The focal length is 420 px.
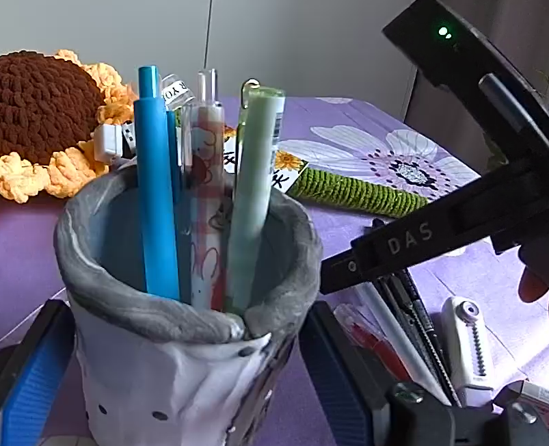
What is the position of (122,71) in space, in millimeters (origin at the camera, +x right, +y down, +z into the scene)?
(-232, -238, 595)

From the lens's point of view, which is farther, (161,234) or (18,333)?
(18,333)

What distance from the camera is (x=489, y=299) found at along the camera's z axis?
0.867 ft

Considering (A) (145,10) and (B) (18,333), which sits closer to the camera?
(B) (18,333)

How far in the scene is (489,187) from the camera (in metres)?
0.124

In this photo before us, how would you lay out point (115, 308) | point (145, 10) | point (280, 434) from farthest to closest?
point (145, 10) > point (280, 434) > point (115, 308)

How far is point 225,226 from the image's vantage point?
11.9 centimetres

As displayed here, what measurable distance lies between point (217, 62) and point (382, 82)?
0.409 m

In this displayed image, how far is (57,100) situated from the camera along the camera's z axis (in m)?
0.245

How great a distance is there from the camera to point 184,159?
115mm

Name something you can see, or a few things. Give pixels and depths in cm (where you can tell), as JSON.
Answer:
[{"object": "blue pen", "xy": [158, 191], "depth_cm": 11.0}, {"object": "pale green pen", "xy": [254, 191], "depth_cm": 11.1}, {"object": "patterned clear pen", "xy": [206, 198]}]

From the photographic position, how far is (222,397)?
0.097 metres

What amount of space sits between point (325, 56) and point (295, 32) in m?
0.089

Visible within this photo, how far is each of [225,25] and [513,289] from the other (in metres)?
0.580

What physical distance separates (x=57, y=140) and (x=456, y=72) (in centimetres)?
23.5

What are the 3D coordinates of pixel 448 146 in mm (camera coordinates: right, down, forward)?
(419, -171, 927)

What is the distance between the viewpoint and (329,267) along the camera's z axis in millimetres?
223

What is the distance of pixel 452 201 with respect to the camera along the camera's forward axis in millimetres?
133
